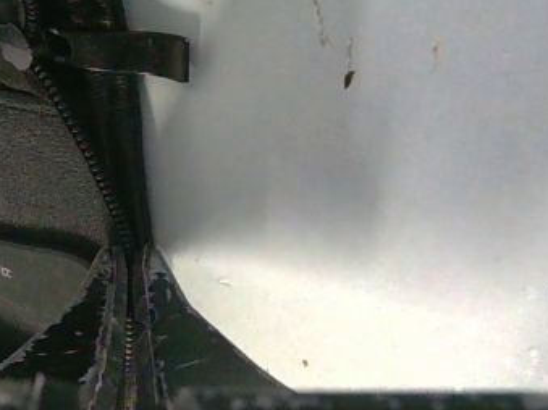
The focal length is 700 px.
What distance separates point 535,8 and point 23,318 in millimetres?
133

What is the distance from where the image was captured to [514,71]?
0.335 feet

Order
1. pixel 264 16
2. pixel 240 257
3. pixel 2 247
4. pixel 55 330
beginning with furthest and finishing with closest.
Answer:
pixel 2 247
pixel 240 257
pixel 264 16
pixel 55 330

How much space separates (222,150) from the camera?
0.429 ft

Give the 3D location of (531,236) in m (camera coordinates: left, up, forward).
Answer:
(-0.037, -0.004, 0.112)

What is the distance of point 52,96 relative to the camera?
0.130 meters

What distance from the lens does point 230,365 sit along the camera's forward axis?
0.085 metres

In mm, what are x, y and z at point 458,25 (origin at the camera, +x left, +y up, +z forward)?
(-25, 25, 102)

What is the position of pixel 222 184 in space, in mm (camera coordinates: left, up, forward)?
(10, 4, 135)

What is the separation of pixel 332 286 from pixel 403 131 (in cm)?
3.4

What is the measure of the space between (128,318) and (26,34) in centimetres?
6.1

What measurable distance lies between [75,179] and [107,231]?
0.042 feet

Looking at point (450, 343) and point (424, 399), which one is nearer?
point (424, 399)

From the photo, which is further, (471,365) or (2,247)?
(2,247)

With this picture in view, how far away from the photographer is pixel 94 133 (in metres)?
0.133

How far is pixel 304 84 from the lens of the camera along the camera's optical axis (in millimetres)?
117

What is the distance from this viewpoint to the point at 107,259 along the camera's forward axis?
128mm

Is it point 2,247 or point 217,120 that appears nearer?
point 217,120

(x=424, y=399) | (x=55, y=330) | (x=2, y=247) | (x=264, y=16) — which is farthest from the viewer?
(x=2, y=247)

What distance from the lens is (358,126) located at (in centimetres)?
11.6

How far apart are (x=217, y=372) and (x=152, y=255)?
0.170 ft

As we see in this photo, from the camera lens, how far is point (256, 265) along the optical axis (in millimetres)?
140

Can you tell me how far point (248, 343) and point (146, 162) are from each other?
0.044 metres
